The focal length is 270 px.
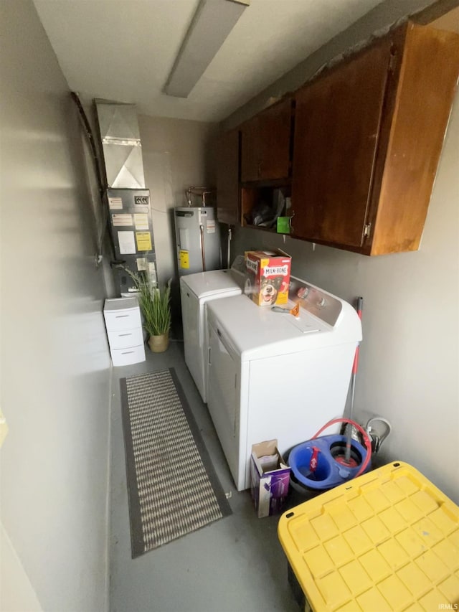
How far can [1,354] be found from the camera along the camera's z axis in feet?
1.74

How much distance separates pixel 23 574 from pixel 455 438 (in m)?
1.55

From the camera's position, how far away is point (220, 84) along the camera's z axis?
2.12 m

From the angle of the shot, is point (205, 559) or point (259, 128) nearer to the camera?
point (205, 559)

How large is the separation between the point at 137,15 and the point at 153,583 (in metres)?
2.72

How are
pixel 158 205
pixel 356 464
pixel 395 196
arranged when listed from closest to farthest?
pixel 395 196
pixel 356 464
pixel 158 205

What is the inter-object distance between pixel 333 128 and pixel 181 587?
2146 mm

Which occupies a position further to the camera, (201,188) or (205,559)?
(201,188)

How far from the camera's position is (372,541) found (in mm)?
1012

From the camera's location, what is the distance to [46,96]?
132 centimetres

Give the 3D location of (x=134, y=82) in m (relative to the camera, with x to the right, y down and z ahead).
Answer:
(-0.74, -1.73, 2.10)

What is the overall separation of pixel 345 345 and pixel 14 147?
1559mm

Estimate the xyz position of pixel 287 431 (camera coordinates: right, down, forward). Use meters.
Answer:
(0.33, 0.71, 1.54)

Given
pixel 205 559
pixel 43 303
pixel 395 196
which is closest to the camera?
pixel 43 303

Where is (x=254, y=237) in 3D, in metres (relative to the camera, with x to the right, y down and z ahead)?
(0.25, -0.66, 2.63)

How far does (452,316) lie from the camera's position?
1152mm

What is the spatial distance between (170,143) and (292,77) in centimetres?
161

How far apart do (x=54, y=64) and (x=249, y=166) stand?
1304 millimetres

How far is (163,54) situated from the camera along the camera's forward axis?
1710mm

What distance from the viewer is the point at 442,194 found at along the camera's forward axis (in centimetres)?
112

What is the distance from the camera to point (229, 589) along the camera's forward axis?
3.94 ft

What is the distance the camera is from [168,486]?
1.64 m

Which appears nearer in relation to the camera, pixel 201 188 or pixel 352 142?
pixel 352 142
